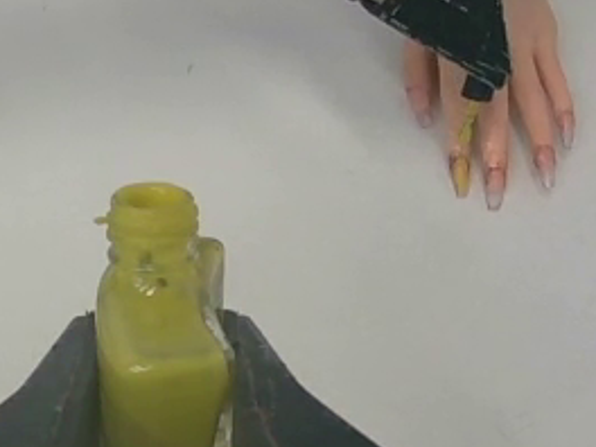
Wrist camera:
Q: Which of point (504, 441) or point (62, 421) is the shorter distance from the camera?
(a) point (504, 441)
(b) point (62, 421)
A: (b)
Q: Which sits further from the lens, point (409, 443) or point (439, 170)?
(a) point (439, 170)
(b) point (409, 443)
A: (a)
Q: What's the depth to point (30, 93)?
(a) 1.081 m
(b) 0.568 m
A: (b)
